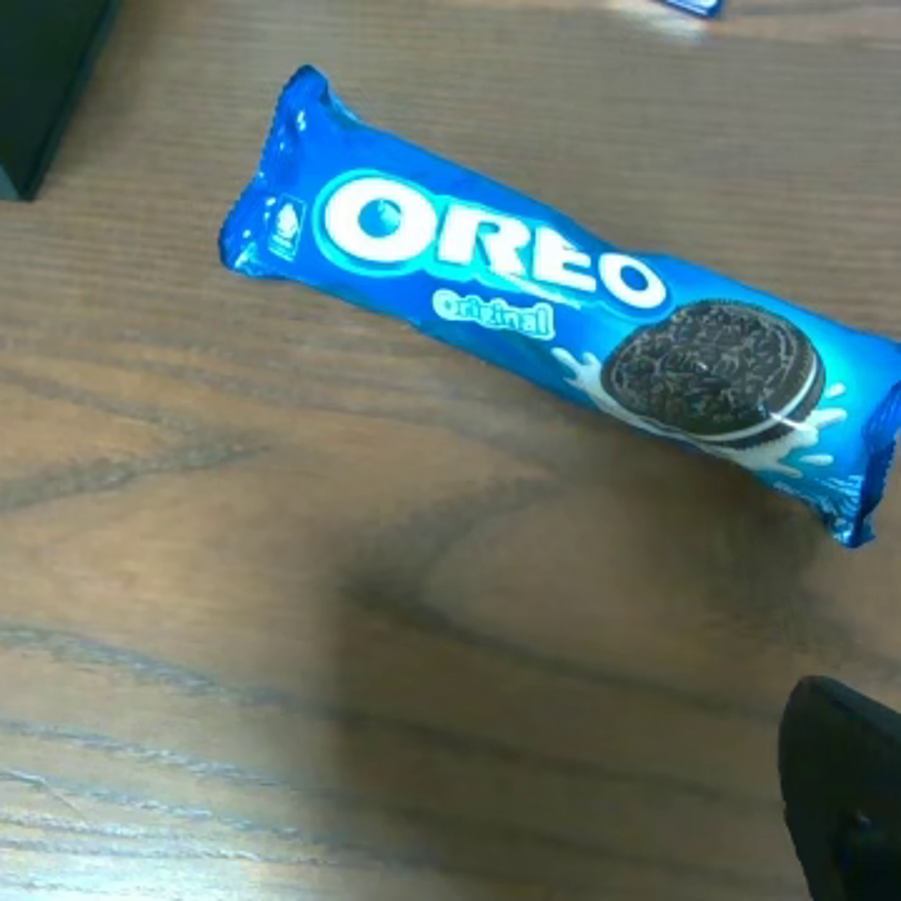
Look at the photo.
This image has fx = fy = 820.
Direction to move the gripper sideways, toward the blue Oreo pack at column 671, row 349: right.
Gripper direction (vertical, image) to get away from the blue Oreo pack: down.
